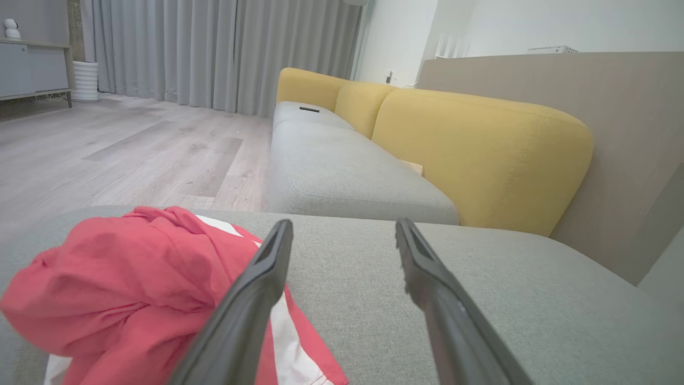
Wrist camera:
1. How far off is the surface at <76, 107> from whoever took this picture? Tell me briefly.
Roughly 7.1ft.
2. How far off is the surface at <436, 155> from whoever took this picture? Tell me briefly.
Roughly 3.4ft.
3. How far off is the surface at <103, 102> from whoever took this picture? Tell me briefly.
Roughly 8.2ft.
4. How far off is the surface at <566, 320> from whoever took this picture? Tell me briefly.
Roughly 1.1ft.
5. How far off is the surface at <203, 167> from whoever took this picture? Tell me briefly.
Roughly 5.0ft.
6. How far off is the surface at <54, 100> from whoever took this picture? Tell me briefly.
Roughly 7.2ft.
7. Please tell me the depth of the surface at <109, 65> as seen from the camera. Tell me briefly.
Maybe 9.5ft.
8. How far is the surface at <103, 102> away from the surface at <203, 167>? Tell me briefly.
~6.6ft
